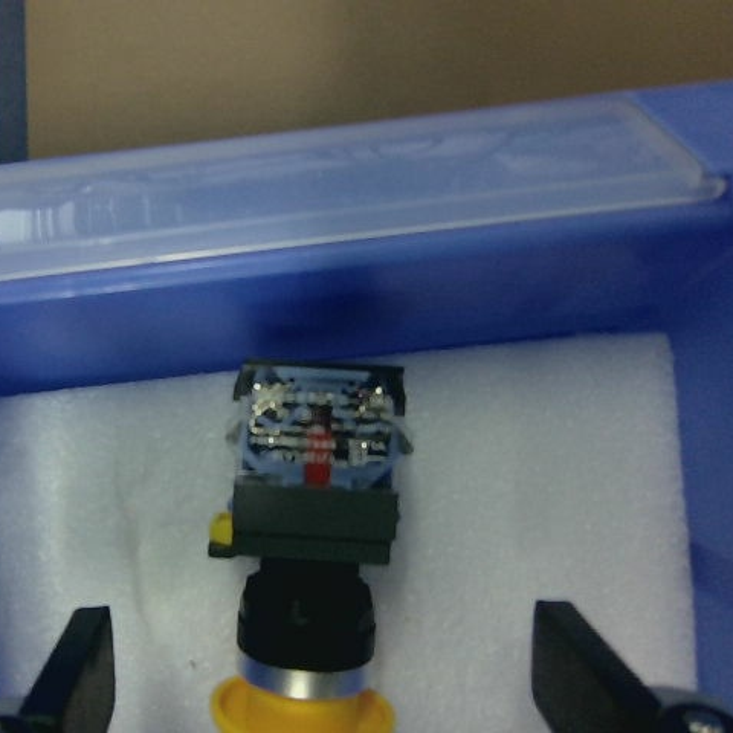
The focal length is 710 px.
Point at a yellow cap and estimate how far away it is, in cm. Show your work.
Pixel: (243, 709)
Edge pixels: (211, 704), (390, 704)
Size in pixels = 390 - 211 = 179 px
Actual size ≈ 4.5 cm
Distance = focal length × actual size / size in pixels = 710 × 4.5 / 179 = 17.8 cm
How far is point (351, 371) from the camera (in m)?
0.18
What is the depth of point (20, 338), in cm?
17.2
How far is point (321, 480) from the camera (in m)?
0.17
